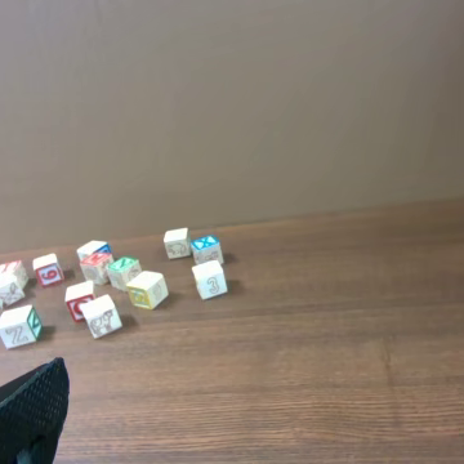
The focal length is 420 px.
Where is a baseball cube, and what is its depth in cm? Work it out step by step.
Pixel: (19, 322)
Edge pixels: (13, 309), (23, 344)
Apparent span = sqrt((23 - 13)**2 + (344 - 309)**2) = 36 px
Actual span ~ 3.8 cm
Distance from the camera = focal length * actual span / apparent span = 420 * 3.8 / 36 = 44.3 cm
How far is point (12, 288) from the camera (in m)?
0.520
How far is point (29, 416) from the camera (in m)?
0.080
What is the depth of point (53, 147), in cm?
60.7
